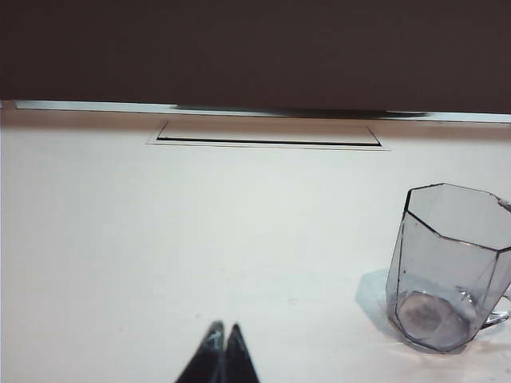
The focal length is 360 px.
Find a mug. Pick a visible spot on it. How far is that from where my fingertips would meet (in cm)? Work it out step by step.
Where the fingertips would meet: at (226, 337), depth ≈ 9.5 cm
Mug: at (451, 267), depth ≈ 22.0 cm
Forward = object depth - fingertip depth = 22.0 - 9.5 = 12.5 cm
Right of the fingertips ≈ 12.3 cm
Down from the fingertips ≈ 0.8 cm
Total distance = sqrt(forward^2 + right^2 + down^2) = sqrt(12.5^2 + 12.3^2 + 0.8^2) = 17.6 cm
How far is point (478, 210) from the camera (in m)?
0.267
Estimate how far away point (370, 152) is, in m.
0.581
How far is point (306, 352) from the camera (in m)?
0.263
